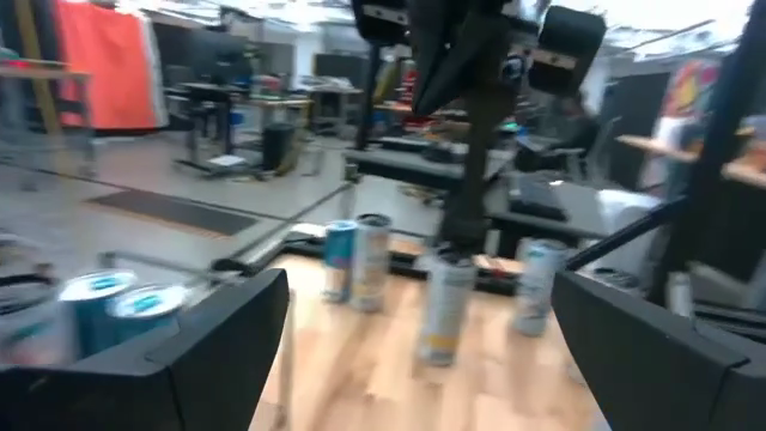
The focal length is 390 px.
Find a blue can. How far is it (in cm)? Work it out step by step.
Position in the image: (341, 229)
Endpoints: (334, 302), (342, 220)
Size in the image = √((342 − 334)² + (302 − 220)²) = 82 px
Physical size ≈ 14.2 cm
Depth = focal length × physical size / size in the image = 390 × 14.2 / 82 = 67.5 cm
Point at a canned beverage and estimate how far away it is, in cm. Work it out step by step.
Position in the image: (374, 223)
Endpoints: (366, 312), (375, 214)
Size in the image = √((375 − 366)² + (312 − 214)²) = 98 px
Physical size ≈ 16.3 cm
Depth = focal length × physical size / size in the image = 390 × 16.3 / 98 = 64.9 cm
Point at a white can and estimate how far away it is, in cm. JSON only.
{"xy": [546, 253], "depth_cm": 58.1}
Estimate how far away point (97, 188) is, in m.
3.420
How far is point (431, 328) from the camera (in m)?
0.522
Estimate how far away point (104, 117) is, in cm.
432.5
